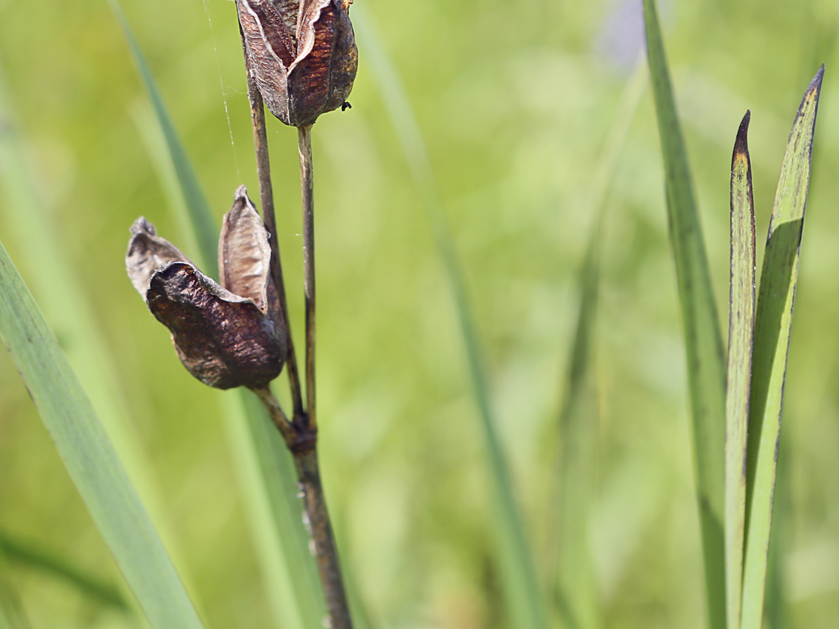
At its longest, the brown seed capsule at pixel (210, 307) measures roughly 0.038 metres.
In reality, the brown seed capsule at pixel (210, 307) is 0.021 metres wide.
Measured from the camera, the plant stem at pixel (272, 227) is 0.276 metres away.
